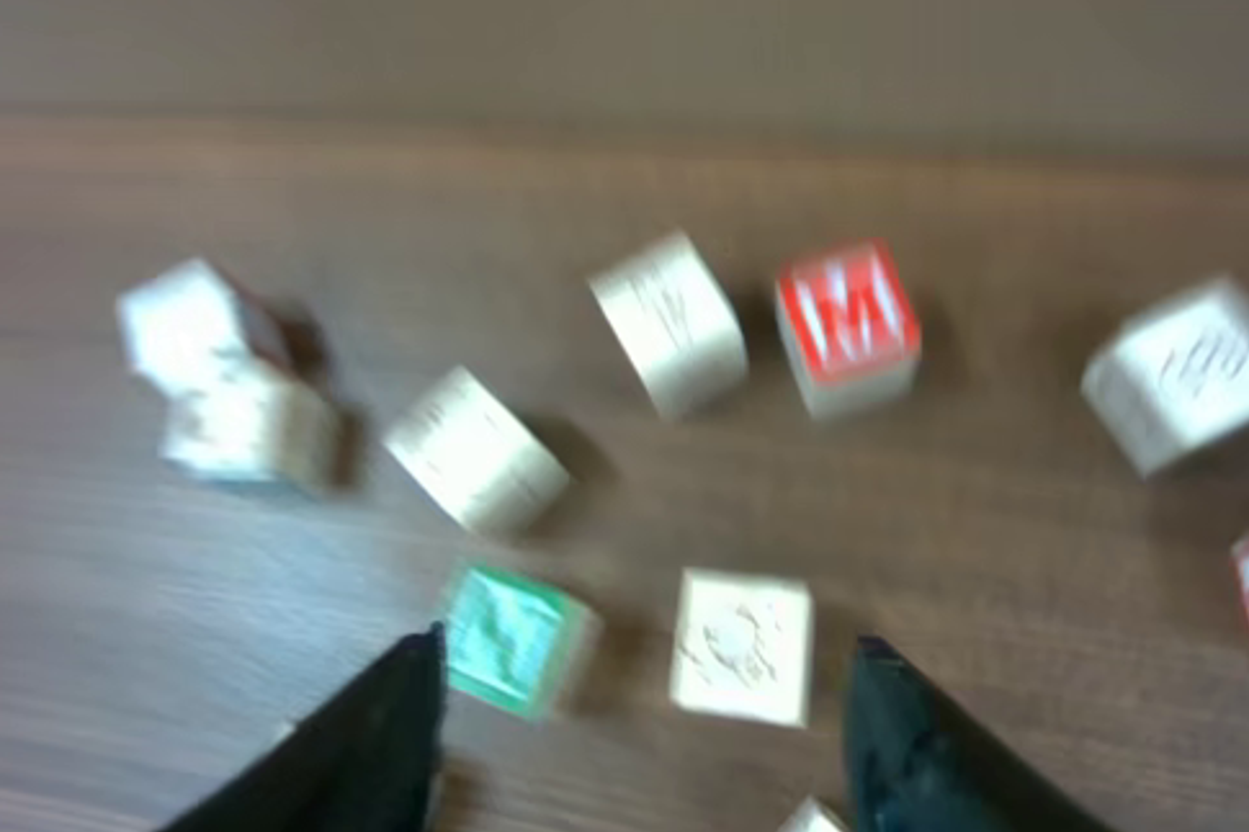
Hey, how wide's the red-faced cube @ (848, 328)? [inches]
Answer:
Roughly 1.3 inches
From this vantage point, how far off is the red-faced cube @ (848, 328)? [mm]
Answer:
Roughly 225 millimeters
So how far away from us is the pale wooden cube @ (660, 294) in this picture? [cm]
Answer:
Roughly 23.8 centimeters
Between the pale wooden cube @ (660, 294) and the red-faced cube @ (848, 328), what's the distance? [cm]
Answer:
Roughly 5.3 centimeters
